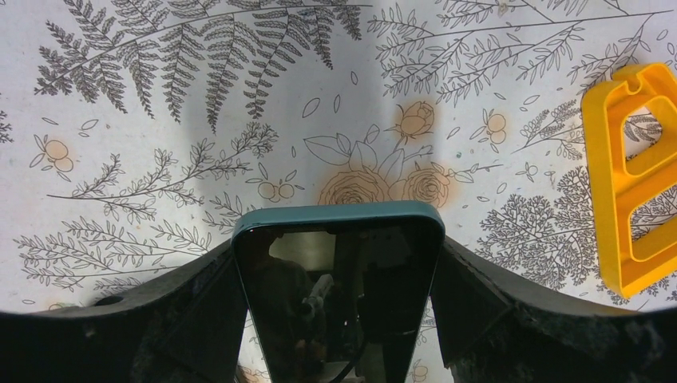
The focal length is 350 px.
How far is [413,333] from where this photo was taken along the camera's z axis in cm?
14.1

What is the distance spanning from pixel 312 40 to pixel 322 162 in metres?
0.06

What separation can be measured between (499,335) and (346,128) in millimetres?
127

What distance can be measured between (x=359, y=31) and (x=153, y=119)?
0.11 m

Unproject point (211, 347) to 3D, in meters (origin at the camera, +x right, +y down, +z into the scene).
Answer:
(-0.037, 0.043, 0.098)

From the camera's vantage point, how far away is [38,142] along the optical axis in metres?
0.17

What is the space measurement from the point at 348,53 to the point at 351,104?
25 mm

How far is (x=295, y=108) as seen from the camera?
6.90 inches

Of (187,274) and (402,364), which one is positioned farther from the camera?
(402,364)

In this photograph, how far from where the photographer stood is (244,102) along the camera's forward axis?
172mm

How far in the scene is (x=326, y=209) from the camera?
111 mm

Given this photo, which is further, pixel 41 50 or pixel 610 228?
pixel 610 228

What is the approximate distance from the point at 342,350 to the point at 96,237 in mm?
145

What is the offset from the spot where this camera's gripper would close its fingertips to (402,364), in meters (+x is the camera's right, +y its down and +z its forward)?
(0.028, 0.056, 0.002)

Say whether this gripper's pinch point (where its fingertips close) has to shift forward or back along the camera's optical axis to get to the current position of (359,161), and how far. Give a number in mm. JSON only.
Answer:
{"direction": "forward", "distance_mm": 37}

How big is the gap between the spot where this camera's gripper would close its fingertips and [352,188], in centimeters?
4.7

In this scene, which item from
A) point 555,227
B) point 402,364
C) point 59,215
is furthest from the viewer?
point 555,227

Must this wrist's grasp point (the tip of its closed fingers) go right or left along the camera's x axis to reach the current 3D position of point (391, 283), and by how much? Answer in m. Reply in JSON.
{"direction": "right", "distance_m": 0.019}

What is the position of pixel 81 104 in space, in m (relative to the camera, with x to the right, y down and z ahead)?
(-0.126, -0.044, 0.165)

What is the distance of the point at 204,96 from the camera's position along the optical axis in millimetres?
170

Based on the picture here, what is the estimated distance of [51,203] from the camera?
17.8 cm

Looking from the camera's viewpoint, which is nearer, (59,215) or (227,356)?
(227,356)

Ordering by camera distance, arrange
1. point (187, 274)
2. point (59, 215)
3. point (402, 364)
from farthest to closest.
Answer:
point (59, 215) > point (402, 364) > point (187, 274)

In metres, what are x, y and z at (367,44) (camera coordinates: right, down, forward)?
(0.013, -0.074, 0.170)

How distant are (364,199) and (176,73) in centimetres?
11.4

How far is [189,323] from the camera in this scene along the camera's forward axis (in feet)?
0.28

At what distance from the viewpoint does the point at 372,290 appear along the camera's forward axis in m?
0.13
